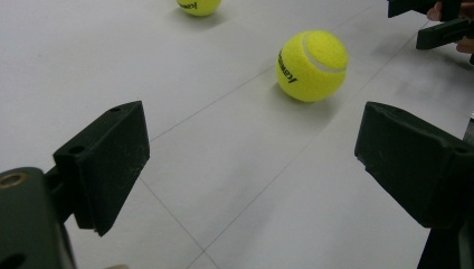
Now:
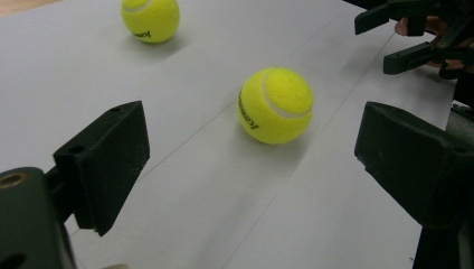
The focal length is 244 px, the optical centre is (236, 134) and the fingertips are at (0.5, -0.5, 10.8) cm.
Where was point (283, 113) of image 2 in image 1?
[320, 67]
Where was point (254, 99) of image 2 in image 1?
[294, 53]
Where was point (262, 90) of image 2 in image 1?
[302, 45]
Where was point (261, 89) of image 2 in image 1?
[301, 44]
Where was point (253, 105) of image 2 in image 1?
[293, 59]
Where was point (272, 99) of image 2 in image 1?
[311, 53]
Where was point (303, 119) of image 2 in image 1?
[338, 75]
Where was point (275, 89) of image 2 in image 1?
[315, 44]
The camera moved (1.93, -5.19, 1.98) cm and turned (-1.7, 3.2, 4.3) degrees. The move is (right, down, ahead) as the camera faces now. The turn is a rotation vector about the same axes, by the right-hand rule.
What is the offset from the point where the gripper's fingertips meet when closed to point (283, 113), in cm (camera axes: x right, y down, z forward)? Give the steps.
Match in image 1: (320, 67)
Lens distortion: small
Without the rotation = (320, 67) rotated by (1.7, -3.2, -4.3) degrees = (300, 55)
Shift in y = 55 - 113 = -58 px
Pixels from centre = 55 - 134 = -79 px
Depth = (focal length * move down - pixels from centre * move ahead) / shift = (244 * (-5.19) - (-79) * 1.98) / (-58) = (-1266.36 - (-156.42)) / (-58) = -1109.94 / (-58) = 19.1 cm
Right of the camera = (x - centre x) * depth / focal length = (283 - 236) * 19.1 / 244 = 3.7 cm
Down from the camera = (y - centre y) * depth / focal length = (113 - 134) * 19.1 / 244 = -1.6 cm
From the fingertips = (right, down, depth) - fingertips = (3.7, -1.6, 19.1) - (0.5, -0.5, 10.8) = (3.2, -1.1, 8.3) cm
Would the fingertips close on that exact spot? no
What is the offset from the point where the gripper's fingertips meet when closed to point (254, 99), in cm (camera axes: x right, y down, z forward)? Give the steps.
Match in image 1: (294, 53)
Lens distortion: small
Without the rotation = (294, 53) rotated by (1.7, -3.2, -4.3) degrees = (274, 42)
Shift in y = 42 - 99 = -57 px
Pixels from centre = 42 - 134 = -92 px
Depth = (focal length * move down - pixels from centre * move ahead) / shift = (244 * (-5.19) - (-92) * 1.98) / (-57) = (-1266.36 - (-182.16)) / (-57) = -1084.2 / (-57) = 19.0 cm
Right of the camera = (x - centre x) * depth / focal length = (254 - 236) * 19.0 / 244 = 1.4 cm
Down from the camera = (y - centre y) * depth / focal length = (99 - 134) * 19.0 / 244 = -2.7 cm
From the fingertips = (right, down, depth) - fingertips = (1.4, -2.7, 19.0) - (0.5, -0.5, 10.8) = (0.9, -2.2, 8.2) cm
Would the fingertips close on that exact spot? no
